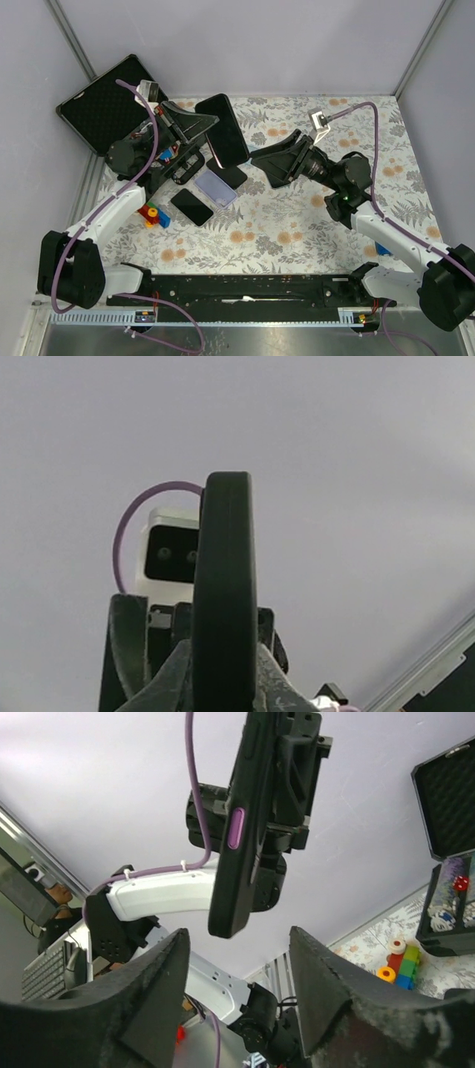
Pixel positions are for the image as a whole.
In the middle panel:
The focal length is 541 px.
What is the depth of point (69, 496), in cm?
79.0
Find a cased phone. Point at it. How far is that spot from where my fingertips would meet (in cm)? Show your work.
Where the fingertips would meet: at (226, 652), depth: about 14.9 cm
Cased phone: at (225, 579), depth: about 10.2 cm
Forward = object depth - fingertip depth = 10.2 - 14.9 = -4.7 cm
Right of the fingertips: about 0.0 cm
Down from the fingertips: about -2.0 cm
Total distance = sqrt(forward^2 + right^2 + down^2) = sqrt((-4.7)^2 + 0.0^2 + (-2.0)^2) = 5.1 cm
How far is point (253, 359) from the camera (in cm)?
77.4
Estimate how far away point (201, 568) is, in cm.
10.5
